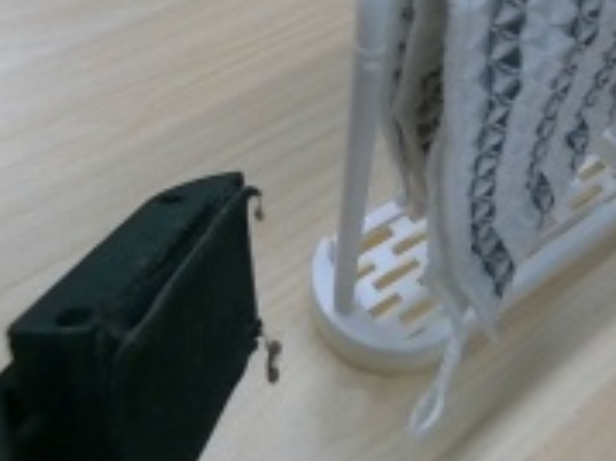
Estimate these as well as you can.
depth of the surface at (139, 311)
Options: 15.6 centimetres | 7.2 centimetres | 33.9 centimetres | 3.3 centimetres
7.2 centimetres
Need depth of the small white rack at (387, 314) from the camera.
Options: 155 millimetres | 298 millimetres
298 millimetres
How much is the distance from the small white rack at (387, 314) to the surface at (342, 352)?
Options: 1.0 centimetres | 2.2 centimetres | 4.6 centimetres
2.2 centimetres
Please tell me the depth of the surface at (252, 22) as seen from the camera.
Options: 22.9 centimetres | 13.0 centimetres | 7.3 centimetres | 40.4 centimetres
40.4 centimetres
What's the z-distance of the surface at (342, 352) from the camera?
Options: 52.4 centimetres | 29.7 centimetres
29.7 centimetres
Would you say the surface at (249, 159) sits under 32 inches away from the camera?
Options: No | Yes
Yes
